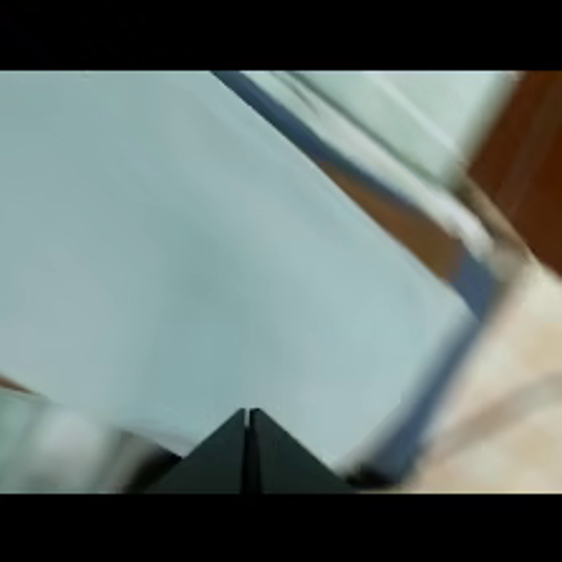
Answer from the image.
Point (x=379, y=129) has a depth from the camera of 14.7 inches.
The camera is separated from point (x=235, y=429) by 6.8 inches.
Measured from the camera, point (x=195, y=177) is 13.6 inches away.
In this image, the depth of point (x=220, y=477) is roughly 5.3 inches.
Seen from the camera, point (x=230, y=464) lies at a depth of 5.7 inches.
The distance from the camera to point (x=344, y=119) is 14.3 inches.
The straight-line distance between point (x=235, y=429) and point (x=195, y=177) is 8.2 inches.
The range from the camera to point (x=180, y=472) is 5.4 inches.
